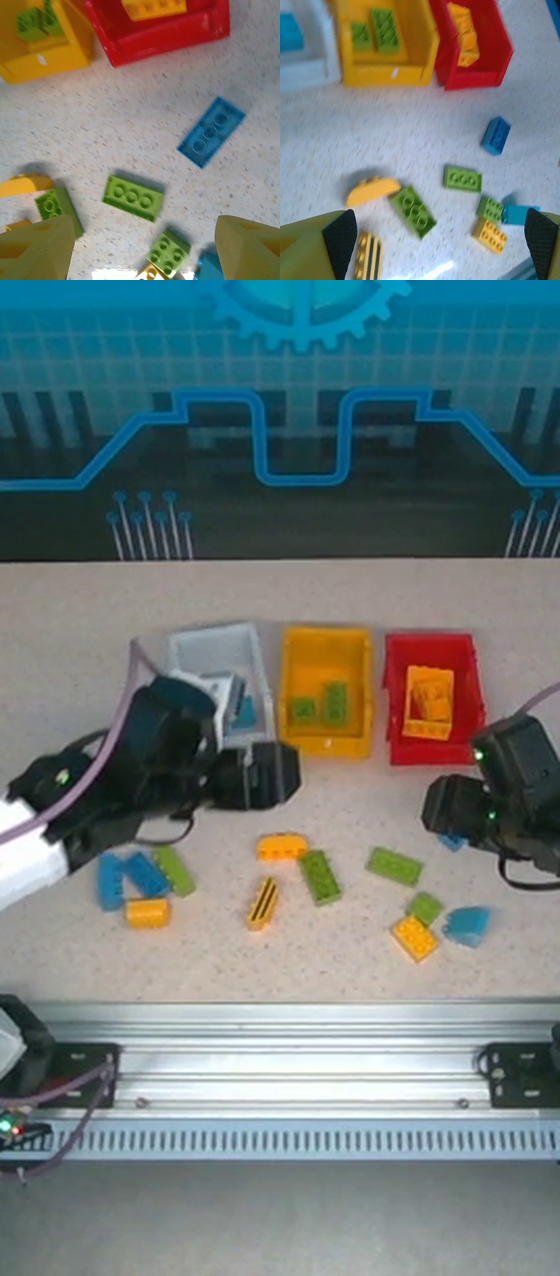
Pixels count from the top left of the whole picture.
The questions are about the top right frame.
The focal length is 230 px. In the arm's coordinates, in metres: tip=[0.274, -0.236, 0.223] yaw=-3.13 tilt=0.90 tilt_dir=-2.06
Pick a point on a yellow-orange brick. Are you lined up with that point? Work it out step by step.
Yellow-orange brick: at (461, 32)
Spot straight below the gripper: (351, 211)
Gap right in the picture: about 0.137 m
Gap up in the picture: about 0.285 m
Picture right, in the arm's axes = (cos(yaw), sin(yaw)) = (cos(-3.13), sin(-3.13)) = (-1.000, -0.012)
Picture up, in the arm's axes = (-sin(yaw), cos(yaw)) = (0.012, -1.000)
Move = gap right * picture right + gap up * picture up = 0.137 * (-1.000, -0.012) + 0.285 * (0.012, -1.000) = (-0.134, -0.287) m
Goal = tip + move = (0.274, -0.236) + (-0.134, -0.287) = (0.140, -0.523) m
Distance to move = sqrt((-0.134)^2 + (-0.287)^2) = 0.317 m
Lined up (within 0.02 m)? 0.317 >= 0.02, so no
